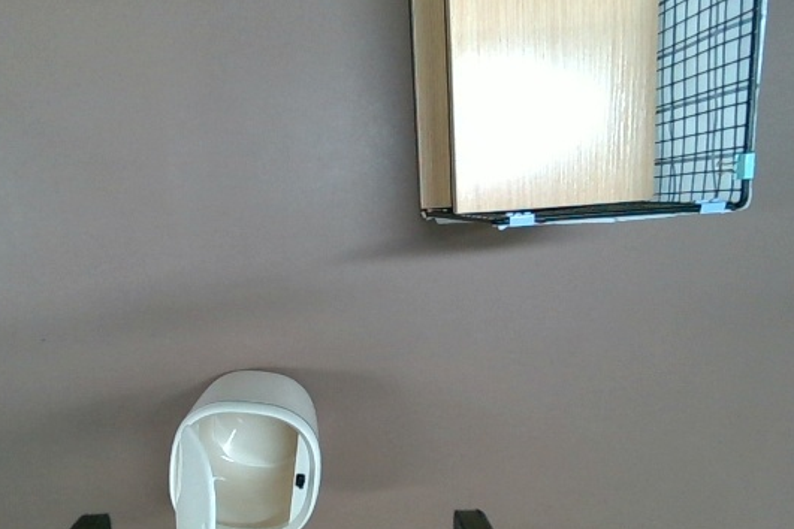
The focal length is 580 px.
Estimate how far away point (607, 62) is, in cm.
44.2
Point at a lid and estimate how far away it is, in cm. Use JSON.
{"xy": [193, 510], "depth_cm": 49.9}
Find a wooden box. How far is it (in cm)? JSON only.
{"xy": [543, 84], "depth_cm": 44.4}
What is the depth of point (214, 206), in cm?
59.8
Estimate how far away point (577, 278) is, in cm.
61.7
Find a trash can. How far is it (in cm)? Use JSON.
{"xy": [250, 480], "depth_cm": 58.3}
